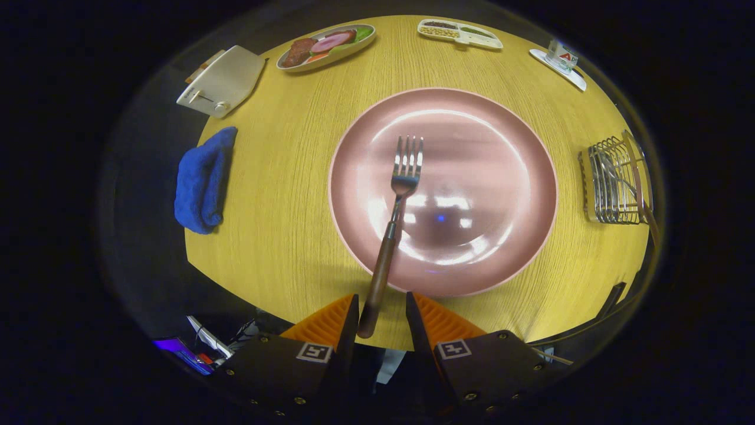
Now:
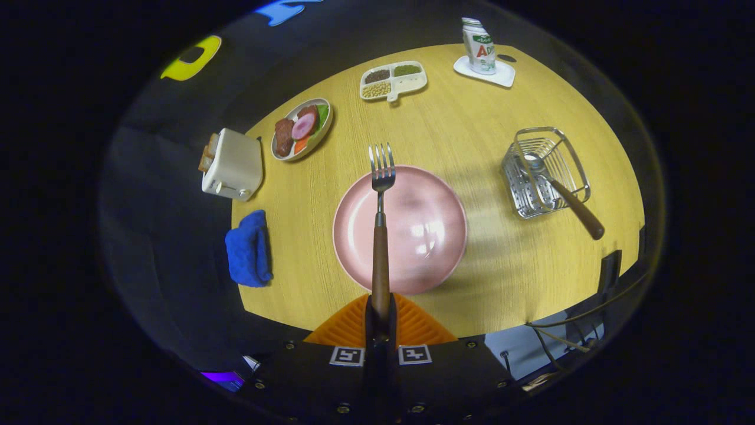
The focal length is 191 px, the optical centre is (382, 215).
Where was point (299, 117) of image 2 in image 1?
[328, 36]
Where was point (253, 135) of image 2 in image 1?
[264, 56]
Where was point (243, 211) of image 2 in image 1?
[214, 130]
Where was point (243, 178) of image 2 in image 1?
[228, 88]
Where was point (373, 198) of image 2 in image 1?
[414, 126]
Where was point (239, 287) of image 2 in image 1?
[185, 231]
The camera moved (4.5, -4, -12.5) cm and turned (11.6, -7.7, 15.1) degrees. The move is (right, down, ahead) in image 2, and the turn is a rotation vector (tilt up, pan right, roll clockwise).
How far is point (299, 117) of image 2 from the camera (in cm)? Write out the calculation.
Same point in image 1: (328, 36)
Lens distortion: too large to triangulate
Depth by eye ~ 39.4 cm
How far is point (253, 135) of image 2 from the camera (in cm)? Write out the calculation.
Same point in image 1: (264, 56)
Lens distortion: too large to triangulate
Depth by eye ~ 53.9 cm
